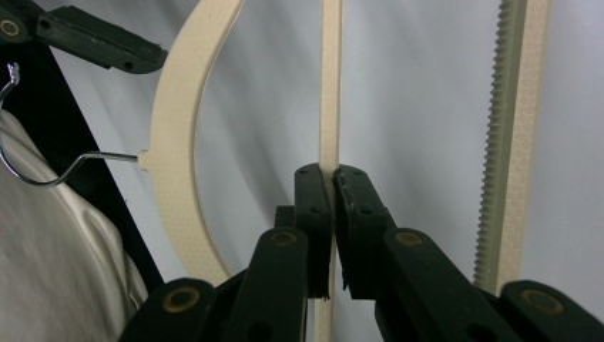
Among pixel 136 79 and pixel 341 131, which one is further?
pixel 136 79

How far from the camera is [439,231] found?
0.146 metres

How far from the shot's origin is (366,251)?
0.234 feet

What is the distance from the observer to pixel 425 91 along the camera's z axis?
0.466ft

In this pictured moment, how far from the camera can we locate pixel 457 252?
144 mm

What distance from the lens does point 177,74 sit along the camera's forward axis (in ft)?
0.299

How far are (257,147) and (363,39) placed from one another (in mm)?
75

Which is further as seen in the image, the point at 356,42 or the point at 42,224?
the point at 42,224

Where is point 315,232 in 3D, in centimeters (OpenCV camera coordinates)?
(0.3, 1.4, 7.2)

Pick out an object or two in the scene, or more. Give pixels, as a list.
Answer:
- thin hanger [173,134]

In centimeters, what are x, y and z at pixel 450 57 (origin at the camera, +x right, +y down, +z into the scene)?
(6.7, -5.1, 13.8)

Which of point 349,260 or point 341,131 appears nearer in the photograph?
point 349,260

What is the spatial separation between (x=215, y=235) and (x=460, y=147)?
134mm

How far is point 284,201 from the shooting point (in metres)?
0.162

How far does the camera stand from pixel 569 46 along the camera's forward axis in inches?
5.03

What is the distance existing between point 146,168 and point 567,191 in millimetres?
167

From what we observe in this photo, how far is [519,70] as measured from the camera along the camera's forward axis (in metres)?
0.076

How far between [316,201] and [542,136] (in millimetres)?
117
